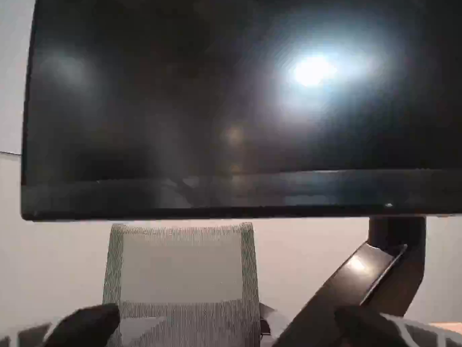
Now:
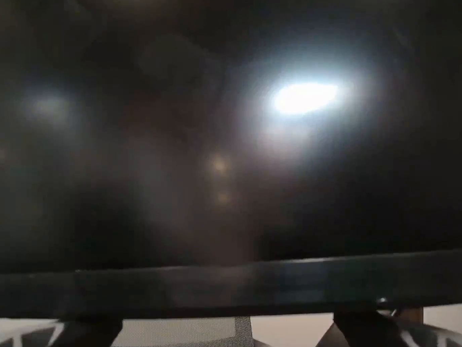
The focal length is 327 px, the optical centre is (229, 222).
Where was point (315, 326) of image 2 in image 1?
hidden
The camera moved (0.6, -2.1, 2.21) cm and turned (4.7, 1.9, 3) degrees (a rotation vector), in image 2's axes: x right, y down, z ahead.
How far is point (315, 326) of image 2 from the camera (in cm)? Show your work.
Match in image 1: hidden, so can't triangulate
Estimated depth ≈ 243.0 cm
